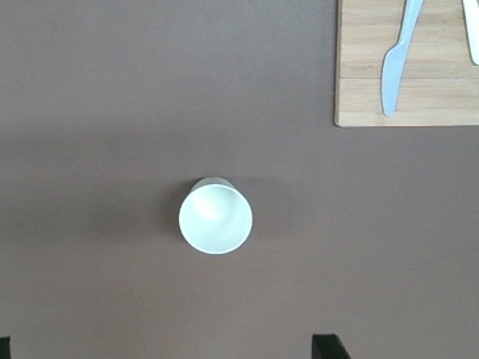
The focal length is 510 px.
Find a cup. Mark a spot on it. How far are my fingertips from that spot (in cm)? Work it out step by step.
Where the fingertips would meet: at (161, 343), depth ≈ 16.4 cm
Cup: at (216, 216), depth ≈ 56.3 cm
Ahead = object depth − fingertip depth = 56.3 − 16.4 = 39.9 cm
Right of the fingertips ≈ 3.4 cm
Down from the fingertips ≈ 0.4 cm
Straight-line distance = √(ahead² + right² + down²) = √(39.9² + 3.4² + 0.4²) = 40.0 cm
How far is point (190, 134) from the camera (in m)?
0.598
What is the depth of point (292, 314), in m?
0.638
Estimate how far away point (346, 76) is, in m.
0.574
